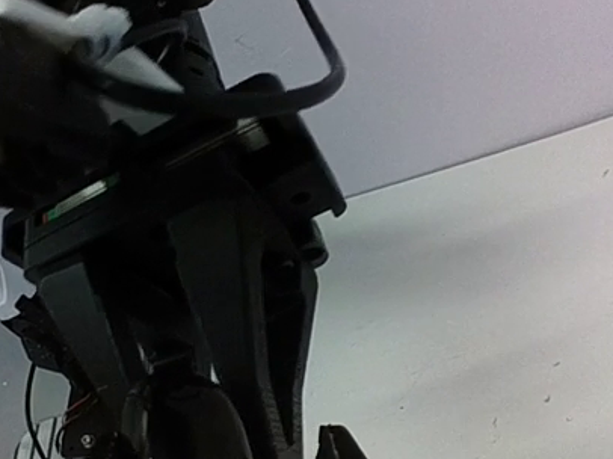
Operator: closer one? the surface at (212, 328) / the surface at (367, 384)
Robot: the surface at (212, 328)
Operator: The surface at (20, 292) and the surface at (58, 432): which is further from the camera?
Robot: the surface at (58, 432)
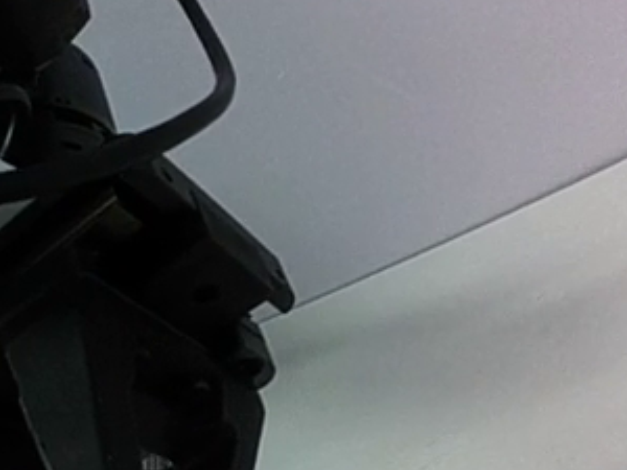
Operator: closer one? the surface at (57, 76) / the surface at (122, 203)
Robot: the surface at (122, 203)
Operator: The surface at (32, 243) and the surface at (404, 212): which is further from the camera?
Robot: the surface at (404, 212)
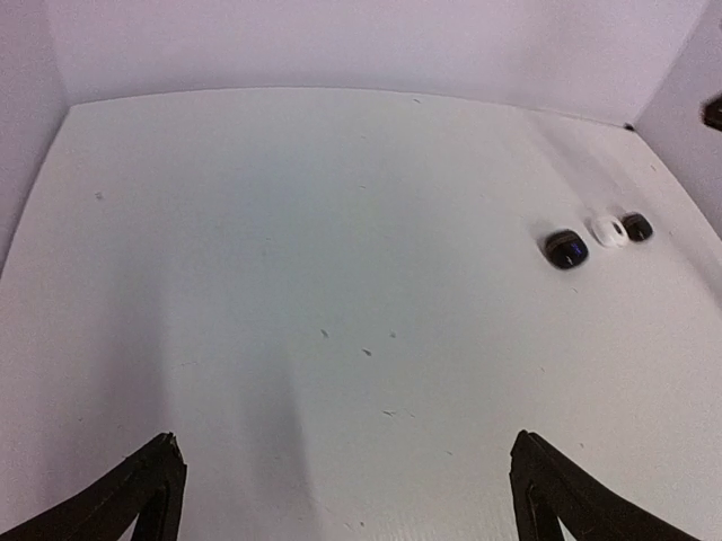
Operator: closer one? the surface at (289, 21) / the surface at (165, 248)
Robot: the surface at (165, 248)
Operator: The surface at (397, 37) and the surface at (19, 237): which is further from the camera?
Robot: the surface at (397, 37)
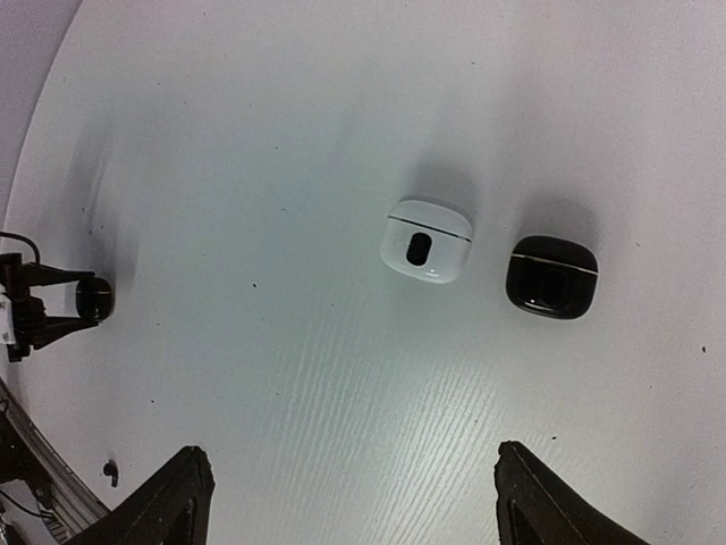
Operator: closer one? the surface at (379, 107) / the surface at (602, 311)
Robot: the surface at (602, 311)
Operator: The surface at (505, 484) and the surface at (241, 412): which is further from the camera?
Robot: the surface at (241, 412)
